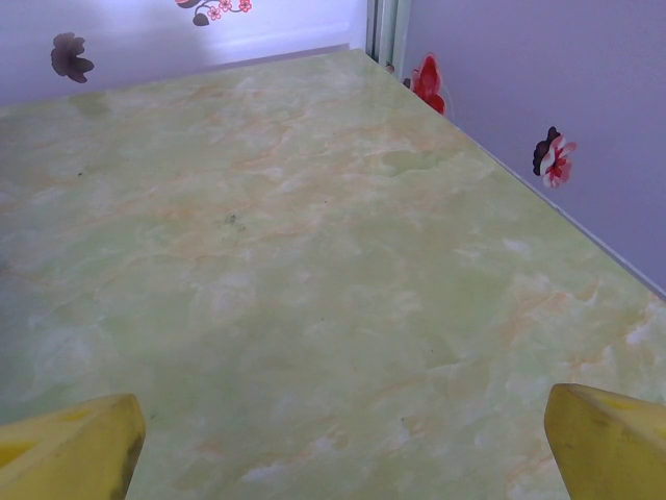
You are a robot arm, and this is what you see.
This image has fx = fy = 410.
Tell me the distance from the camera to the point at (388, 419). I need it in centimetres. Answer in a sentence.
The camera's distance to the point at (388, 419) comes out to 16.3 centimeters.
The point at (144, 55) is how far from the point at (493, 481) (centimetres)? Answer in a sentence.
Measured point to point, the point at (493, 481) and the point at (144, 55) are 43.1 centimeters apart.
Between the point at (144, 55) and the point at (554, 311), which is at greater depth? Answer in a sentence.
In this photo, of the point at (144, 55) and the point at (554, 311), the more distant one is the point at (144, 55).
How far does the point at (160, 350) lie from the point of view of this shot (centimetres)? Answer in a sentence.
Measured from the camera, the point at (160, 350) is 18.4 centimeters away.
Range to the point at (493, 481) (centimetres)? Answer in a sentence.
Looking through the camera, the point at (493, 481) is about 14.7 centimeters away.
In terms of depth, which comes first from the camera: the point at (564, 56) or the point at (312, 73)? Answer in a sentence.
Between the point at (564, 56) and the point at (312, 73), the one that comes first in depth is the point at (564, 56).
